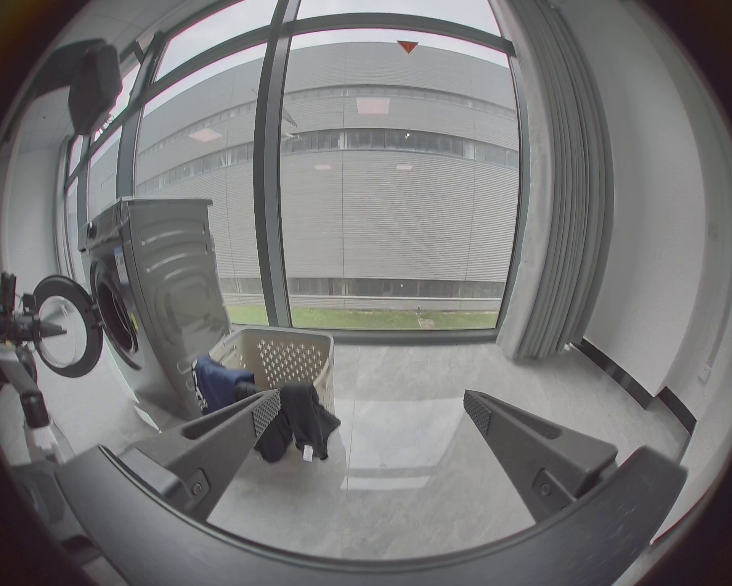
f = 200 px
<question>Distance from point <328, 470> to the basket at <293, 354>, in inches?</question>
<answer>~16.3 inches.</answer>
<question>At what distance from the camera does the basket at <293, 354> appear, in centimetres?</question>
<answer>~68.2 centimetres.</answer>
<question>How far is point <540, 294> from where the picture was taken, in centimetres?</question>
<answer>~84.3 centimetres.</answer>
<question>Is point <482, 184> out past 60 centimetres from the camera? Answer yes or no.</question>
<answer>Yes.</answer>
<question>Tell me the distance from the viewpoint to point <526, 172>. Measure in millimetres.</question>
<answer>~864 millimetres.</answer>
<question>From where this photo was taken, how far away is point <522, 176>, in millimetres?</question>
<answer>~898 millimetres.</answer>
